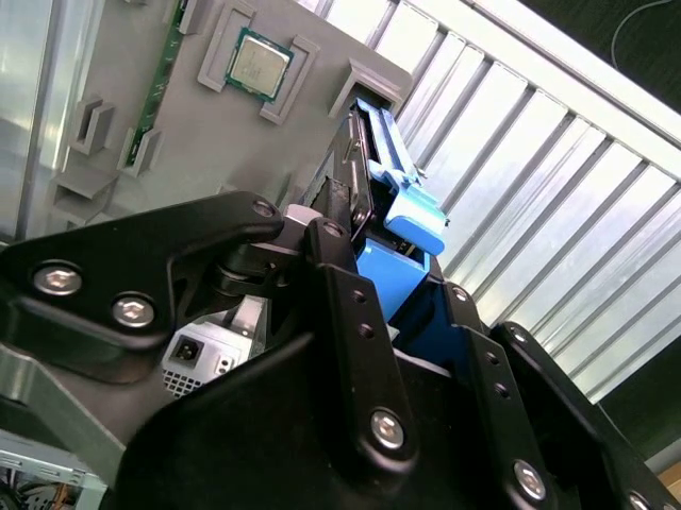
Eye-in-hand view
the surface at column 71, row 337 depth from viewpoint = 62 mm.
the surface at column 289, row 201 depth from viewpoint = 343 mm.
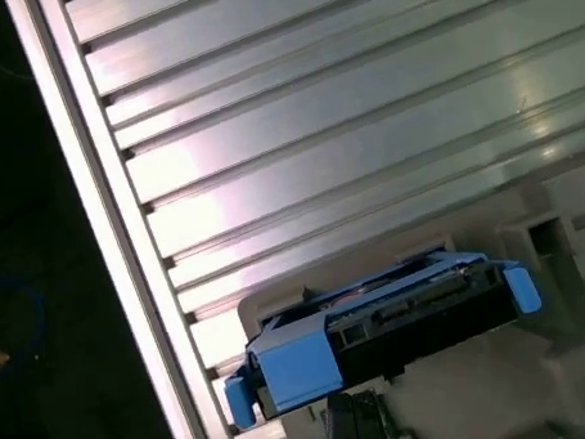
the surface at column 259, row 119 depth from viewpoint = 346 mm.
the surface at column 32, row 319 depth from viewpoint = 1219 mm.
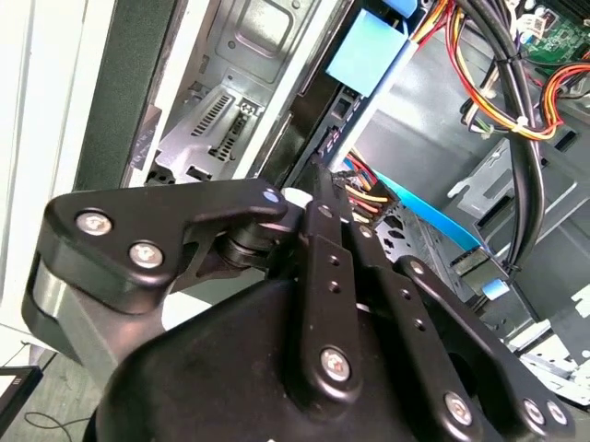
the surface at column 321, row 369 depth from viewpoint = 62 mm.
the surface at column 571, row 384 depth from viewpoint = 226 mm.
